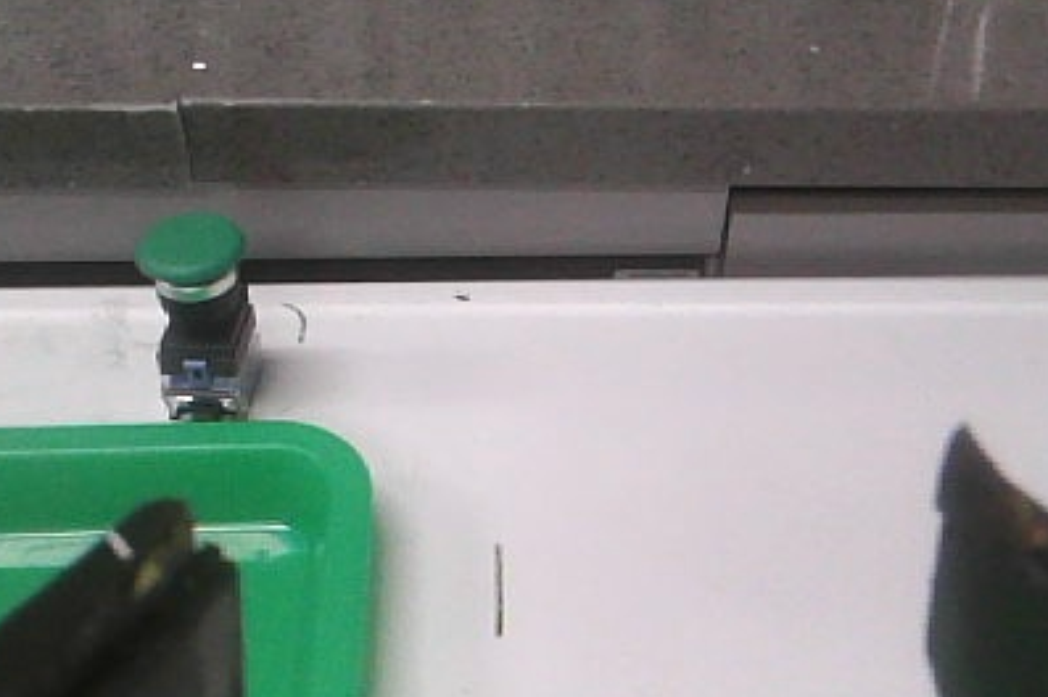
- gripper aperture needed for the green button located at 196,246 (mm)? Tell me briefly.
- The green button located at 196,246 is roughly 37 mm across.
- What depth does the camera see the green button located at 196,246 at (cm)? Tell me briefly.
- In this image, the depth of the green button located at 196,246 is roughly 47.2 cm.
